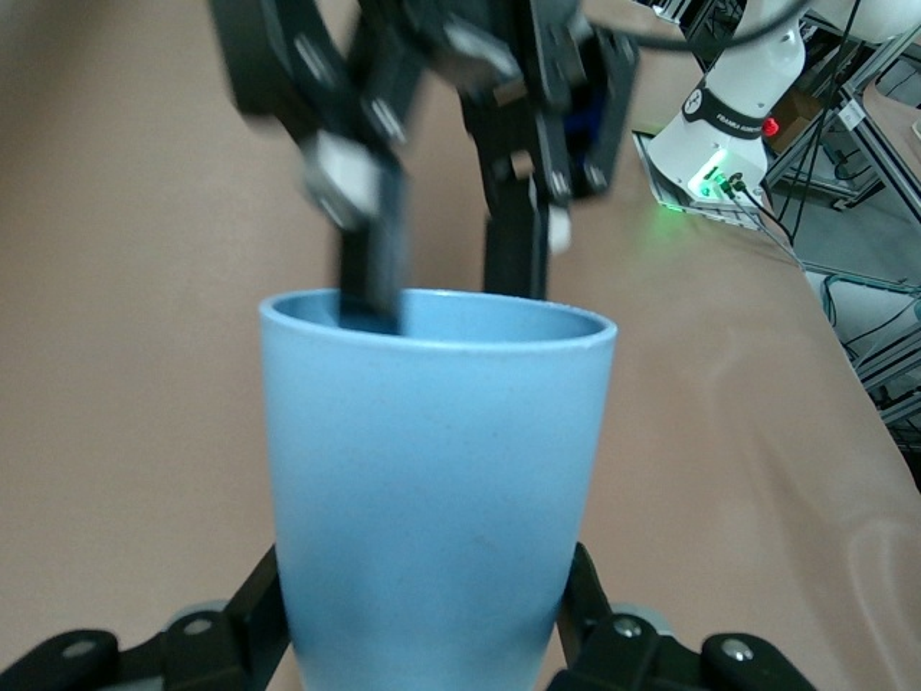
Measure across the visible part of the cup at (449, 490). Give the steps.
True size ≈ 6.7 cm
Edges: (272, 490), (587, 490)
Size in the image = 587 − 272 = 315 px
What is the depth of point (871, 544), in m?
0.633
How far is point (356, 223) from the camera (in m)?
0.145
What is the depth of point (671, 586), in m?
0.520
